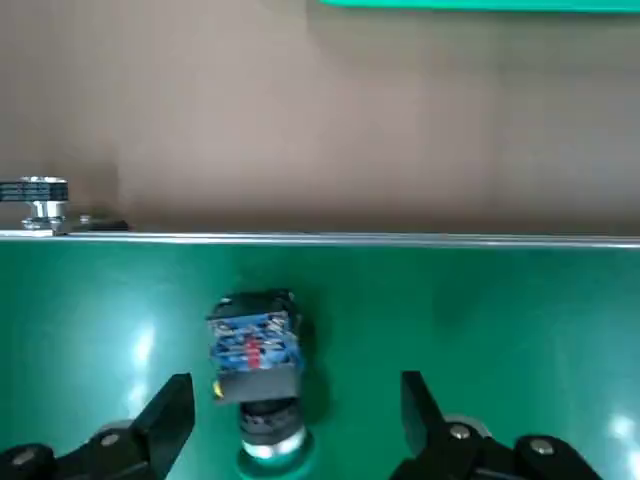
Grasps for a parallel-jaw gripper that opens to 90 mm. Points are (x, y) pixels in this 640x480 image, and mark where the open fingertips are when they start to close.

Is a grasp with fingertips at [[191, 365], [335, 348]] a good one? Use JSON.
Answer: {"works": true}

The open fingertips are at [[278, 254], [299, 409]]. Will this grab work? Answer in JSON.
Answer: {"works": false, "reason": "blocked"}

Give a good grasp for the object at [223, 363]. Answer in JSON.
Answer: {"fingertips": [[196, 343], [324, 330]]}

